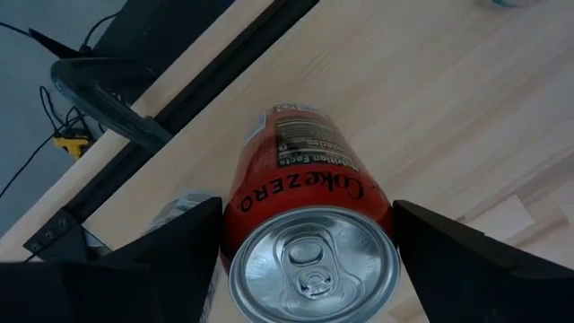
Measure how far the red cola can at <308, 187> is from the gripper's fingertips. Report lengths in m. 0.022 metres.
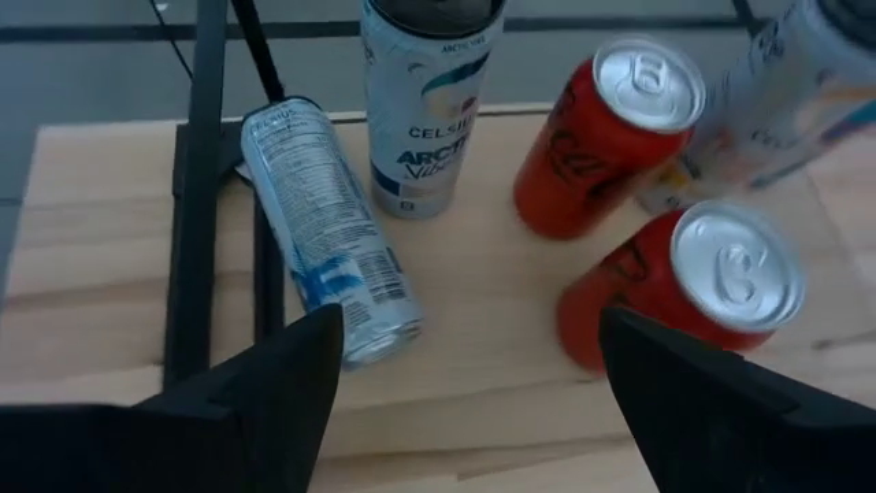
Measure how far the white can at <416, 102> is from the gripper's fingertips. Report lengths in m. 0.108 metres.
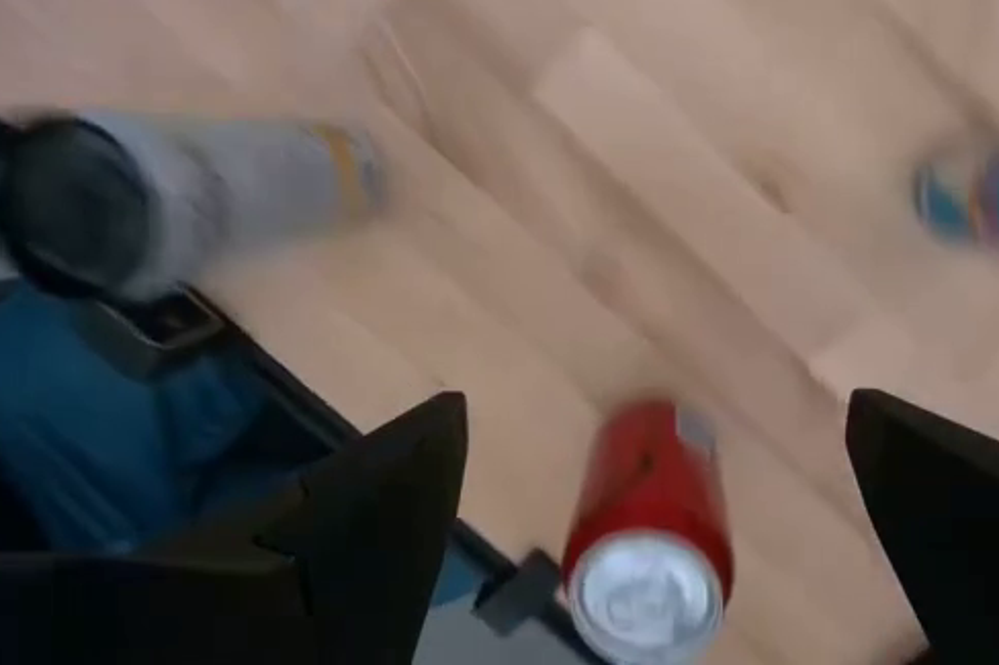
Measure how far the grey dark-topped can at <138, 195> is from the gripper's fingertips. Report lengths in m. 0.167 metres.
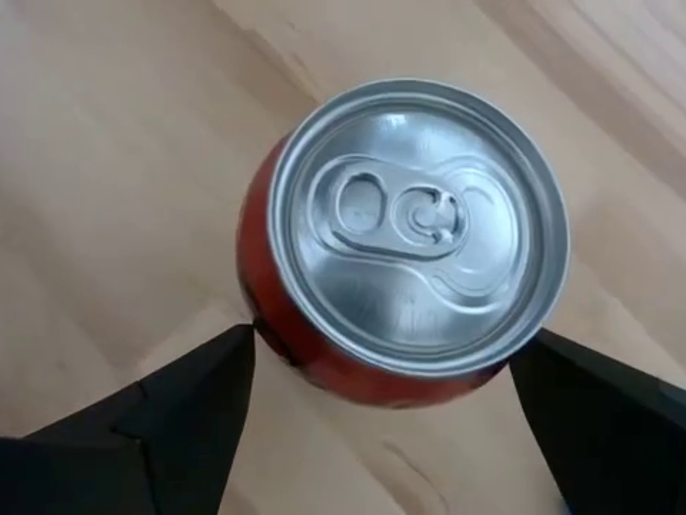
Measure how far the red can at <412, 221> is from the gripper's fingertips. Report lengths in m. 0.038 metres.
